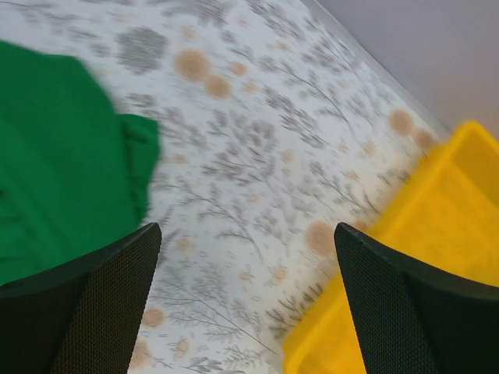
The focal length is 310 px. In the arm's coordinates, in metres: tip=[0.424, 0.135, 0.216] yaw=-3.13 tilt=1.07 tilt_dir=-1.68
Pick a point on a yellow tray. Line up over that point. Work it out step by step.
Yellow tray: pixel (440, 221)
Where the gripper would land: (211, 239)
Gap right in the image ≈ 0.307 m
Gap up in the image ≈ 0.024 m
Image right, in the arm's axes = (cos(yaw), sin(yaw)) = (cos(-3.13), sin(-3.13)) = (-1.000, -0.012)
Image up, in the arm's axes = (-sin(yaw), cos(yaw)) = (0.012, -1.000)
Move = gap right × image right + gap up × image up = 0.307 × (-1.000, -0.012) + 0.024 × (0.012, -1.000) = (-0.307, -0.028) m
Target = tip + move = (0.424, 0.135) + (-0.307, -0.028) = (0.117, 0.107) m
Length of the move = √((-0.307)² + (-0.028)²) = 0.308 m
Lined up to begin with (within 0.02 m)? 0.308 ≥ 0.02, so no
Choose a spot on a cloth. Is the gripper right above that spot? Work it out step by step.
Cloth: pixel (79, 160)
Where the gripper would land: (211, 239)
Gap right in the image ≈ -0.124 m
Gap up in the image ≈ 0.067 m
Image right, in the arm's axes = (cos(yaw), sin(yaw)) = (cos(-3.13), sin(-3.13)) = (-1.000, -0.012)
Image up, in the arm's axes = (-sin(yaw), cos(yaw)) = (0.012, -1.000)
Move = gap right × image right + gap up × image up = -0.124 × (-1.000, -0.012) + 0.067 × (0.012, -1.000) = (0.125, -0.066) m
Target = tip + move = (0.424, 0.135) + (0.125, -0.066) = (0.549, 0.069) m
Length of the move = √(0.125² + (-0.066)²) = 0.141 m
Lined up (within 0.02 m)? 0.141 ≥ 0.02, so no
